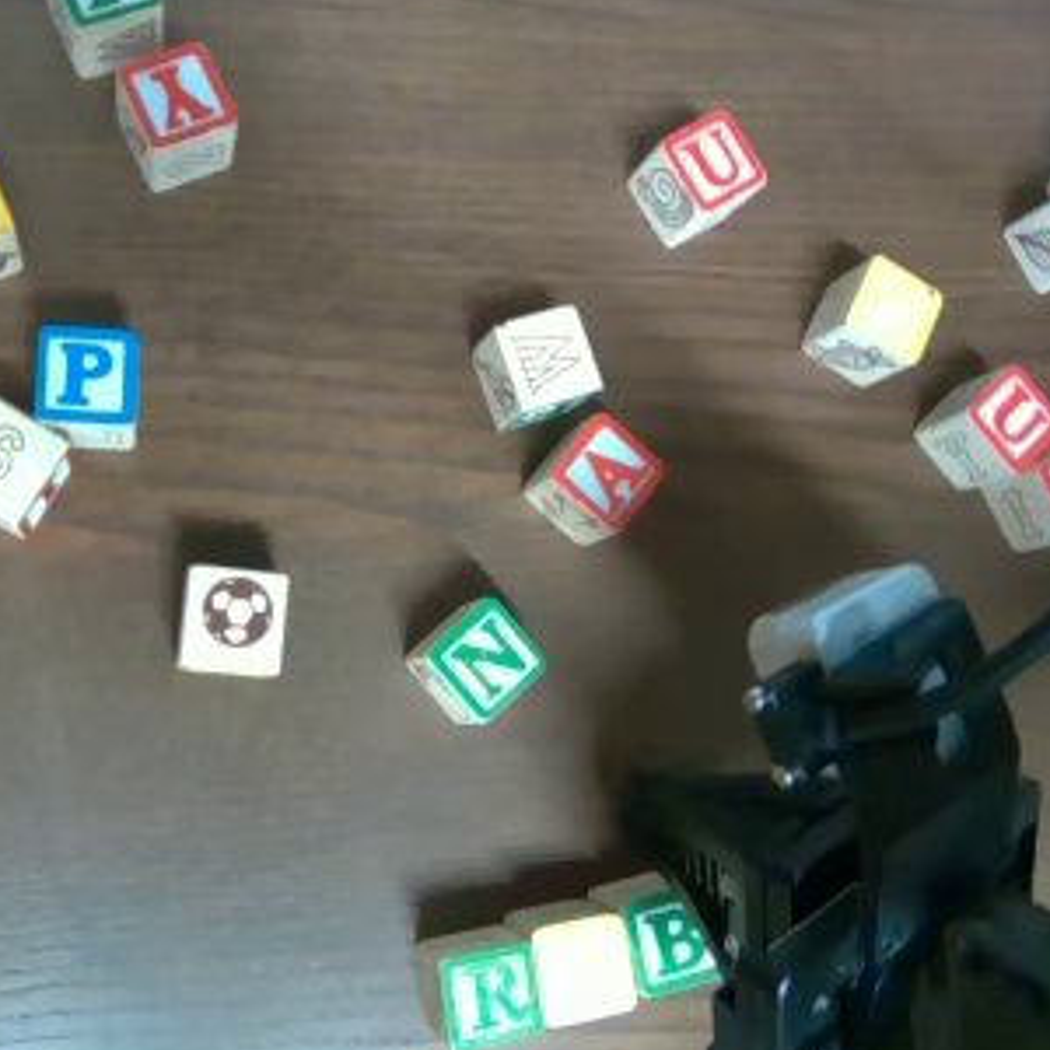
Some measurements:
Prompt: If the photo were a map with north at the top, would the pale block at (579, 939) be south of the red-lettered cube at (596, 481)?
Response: Yes.

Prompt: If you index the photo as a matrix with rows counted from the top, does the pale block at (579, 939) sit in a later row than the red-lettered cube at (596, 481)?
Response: Yes.

